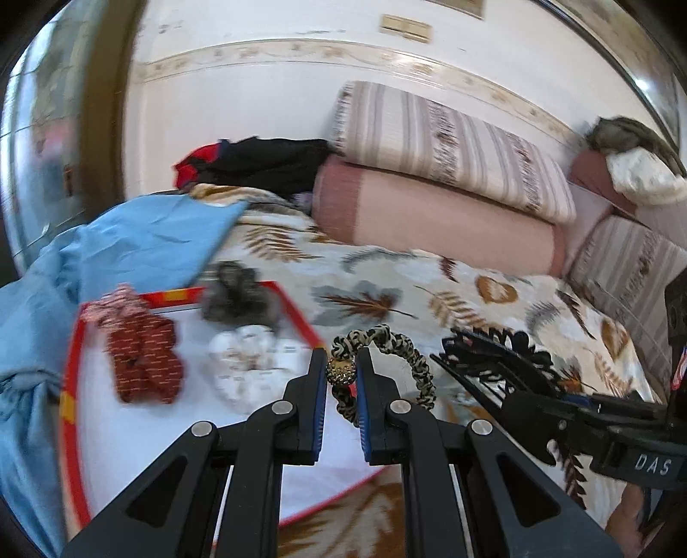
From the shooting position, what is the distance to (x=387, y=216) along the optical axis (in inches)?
23.94

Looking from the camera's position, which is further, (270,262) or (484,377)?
(270,262)

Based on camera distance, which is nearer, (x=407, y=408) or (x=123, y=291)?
(x=407, y=408)

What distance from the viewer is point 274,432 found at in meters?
0.068

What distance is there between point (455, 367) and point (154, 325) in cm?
22.7

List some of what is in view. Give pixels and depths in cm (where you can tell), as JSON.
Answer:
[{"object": "leopard-print scrunchie", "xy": [399, 356]}, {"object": "red patterned scrunchie", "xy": [146, 360], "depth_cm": 16.0}, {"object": "gold beaded ball", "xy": [340, 369], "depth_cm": 11.0}, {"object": "red-rimmed white tray", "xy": [129, 429]}]

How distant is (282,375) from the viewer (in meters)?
0.209

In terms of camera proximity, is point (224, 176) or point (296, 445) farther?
point (224, 176)

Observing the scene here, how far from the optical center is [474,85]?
0.629 m

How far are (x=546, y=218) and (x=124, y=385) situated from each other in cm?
92.0

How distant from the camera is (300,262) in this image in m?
0.466

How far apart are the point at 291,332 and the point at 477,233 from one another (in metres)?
0.553

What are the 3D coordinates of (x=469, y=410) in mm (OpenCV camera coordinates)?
(142, 138, 248)

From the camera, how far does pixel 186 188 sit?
1.853 feet

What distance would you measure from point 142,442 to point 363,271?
42.0 centimetres

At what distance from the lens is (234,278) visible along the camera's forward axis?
0.809ft

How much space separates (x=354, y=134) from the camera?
516 mm

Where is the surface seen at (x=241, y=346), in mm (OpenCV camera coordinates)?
(-94, 55, 229)
